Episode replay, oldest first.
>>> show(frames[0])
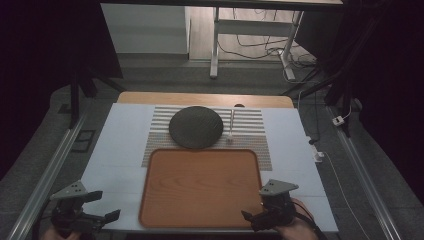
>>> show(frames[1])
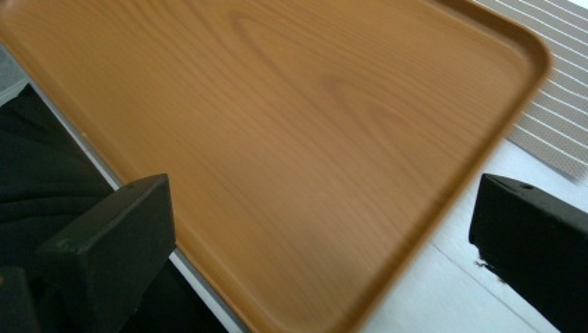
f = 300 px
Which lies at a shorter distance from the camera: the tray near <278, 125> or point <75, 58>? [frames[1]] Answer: the tray near <278, 125>
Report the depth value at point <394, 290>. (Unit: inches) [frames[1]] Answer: 6.2 inches
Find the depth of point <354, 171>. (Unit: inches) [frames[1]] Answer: 7.2 inches
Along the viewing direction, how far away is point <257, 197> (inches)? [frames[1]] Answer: 7.0 inches
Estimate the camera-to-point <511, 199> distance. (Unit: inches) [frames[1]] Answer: 3.1 inches
